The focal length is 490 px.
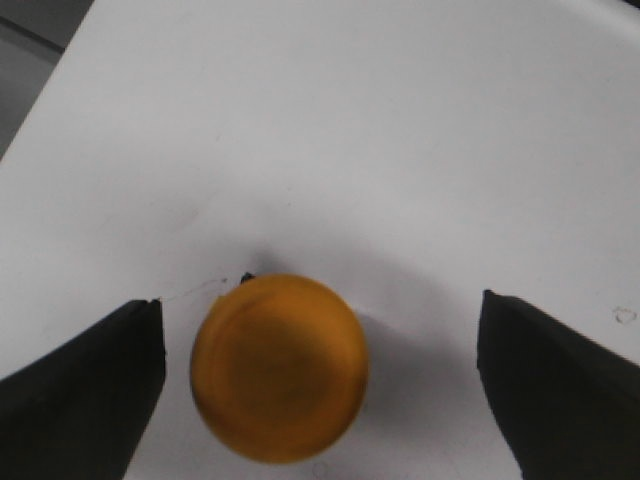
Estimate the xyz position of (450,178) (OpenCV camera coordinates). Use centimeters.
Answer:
(5.1, -1.5, 19.2)

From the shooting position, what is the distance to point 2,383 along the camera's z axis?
0.072m

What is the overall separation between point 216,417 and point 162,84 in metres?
0.131

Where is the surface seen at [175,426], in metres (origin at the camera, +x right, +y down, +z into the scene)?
(-0.051, 0.073, 0.174)

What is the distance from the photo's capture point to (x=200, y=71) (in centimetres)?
19.0

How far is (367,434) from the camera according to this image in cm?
17.8

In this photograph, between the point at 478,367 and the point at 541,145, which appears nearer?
the point at 478,367

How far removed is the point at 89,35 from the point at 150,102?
35 millimetres

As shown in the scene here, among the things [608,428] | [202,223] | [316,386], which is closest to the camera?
[608,428]

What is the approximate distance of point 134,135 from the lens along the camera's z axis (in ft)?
0.605

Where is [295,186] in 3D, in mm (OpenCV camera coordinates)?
(-10, -12, 187)

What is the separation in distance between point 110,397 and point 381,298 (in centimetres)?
11.4

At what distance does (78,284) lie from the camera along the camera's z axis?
6.94 inches

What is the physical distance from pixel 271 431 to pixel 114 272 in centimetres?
10.1

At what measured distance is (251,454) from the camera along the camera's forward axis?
0.104 meters

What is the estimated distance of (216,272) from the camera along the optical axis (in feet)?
0.593

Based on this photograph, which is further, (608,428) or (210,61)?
(210,61)

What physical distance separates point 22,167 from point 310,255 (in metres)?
0.110

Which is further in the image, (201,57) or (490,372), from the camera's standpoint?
(201,57)

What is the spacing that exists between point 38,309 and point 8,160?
55mm

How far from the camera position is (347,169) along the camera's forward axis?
189mm

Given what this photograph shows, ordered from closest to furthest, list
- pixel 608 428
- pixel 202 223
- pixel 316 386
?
1. pixel 608 428
2. pixel 316 386
3. pixel 202 223

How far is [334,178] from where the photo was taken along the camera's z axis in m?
0.189
